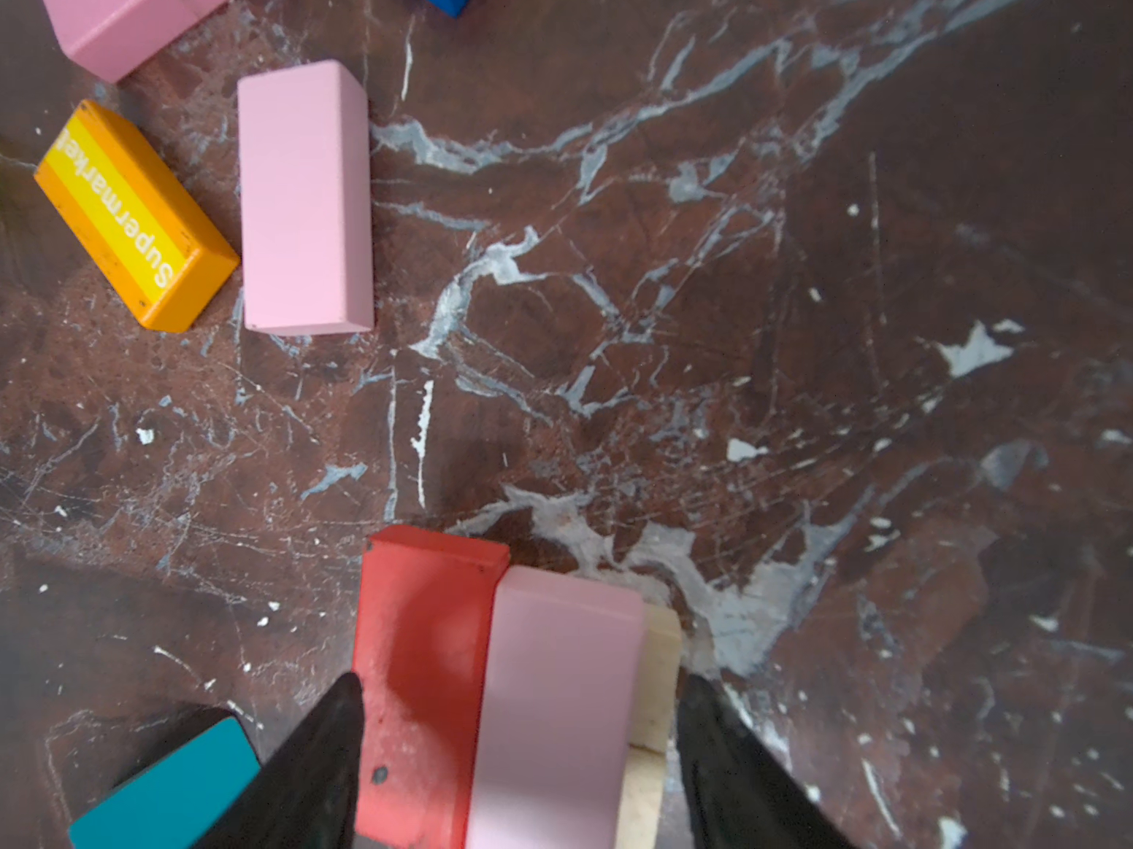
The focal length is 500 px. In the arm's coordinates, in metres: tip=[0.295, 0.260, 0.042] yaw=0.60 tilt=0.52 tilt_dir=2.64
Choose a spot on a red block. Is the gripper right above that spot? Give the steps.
Red block: at (433, 577)
Spot straight below the gripper: (516, 683)
Offset right in the image ≈ -0.017 m
Offset up in the image ≈ 0.019 m
Image right, in the arm's axes = (cos(yaw), sin(yaw)) = (cos(0.60), sin(0.60)) = (0.825, 0.565)
Image up, in the arm's axes = (-sin(yaw), cos(yaw)) = (-0.565, 0.825)
Move = offset right × image right + offset up × image up = -0.017 × (0.825, 0.565) + 0.019 × (-0.565, 0.825) = (-0.025, 0.006) m
New position = tip + move = (0.295, 0.260) + (-0.025, 0.006) = (0.270, 0.266) m
Length of the move = √((-0.025)² + 0.006²) = 0.026 m
Lined up (within 0.02 m)? 0.026 ≥ 0.02, so no
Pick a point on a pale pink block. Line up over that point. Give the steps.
Pale pink block: at (569, 625)
Spot straight below the gripper: (516, 683)
Offset right in the image ≈ 0.011 m
Offset up in the image ≈ 0.012 m
Image right, in the arm's axes = (cos(yaw), sin(yaw)) = (cos(0.60), sin(0.60)) = (0.825, 0.565)
Image up, in the arm's axes = (-sin(yaw), cos(yaw)) = (-0.565, 0.825)
Move = offset right × image right + offset up × image up = 0.011 × (0.825, 0.565) + 0.012 × (-0.565, 0.825) = (0.002, 0.016) m
New position = tip + move = (0.295, 0.260) + (0.002, 0.016) = (0.297, 0.276) m
Length of the move = √(0.002² + 0.016²) = 0.016 m
Lined up already (within 0.02 m)? 0.016 < 0.02, so yes
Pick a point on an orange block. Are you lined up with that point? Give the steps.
Orange block: at (155, 245)
Spot straight below the gripper: (516, 683)
Offset right in the image ≈ -0.102 m
Offset up in the image ≈ 0.094 m
Image right, in the arm's axes = (cos(yaw), sin(yaw)) = (cos(0.60), sin(0.60)) = (0.825, 0.565)
Image up, in the arm's axes = (-sin(yaw), cos(yaw)) = (-0.565, 0.825)
Move = offset right × image right + offset up × image up = -0.102 × (0.825, 0.565) + 0.094 × (-0.565, 0.825) = (-0.137, 0.020) m
New position = tip + move = (0.295, 0.260) + (-0.137, 0.020) = (0.158, 0.280) m
Length of the move = √((-0.137)² + 0.020²) = 0.138 m
Lined up (within 0.02 m)? 0.138 ≥ 0.02, so no
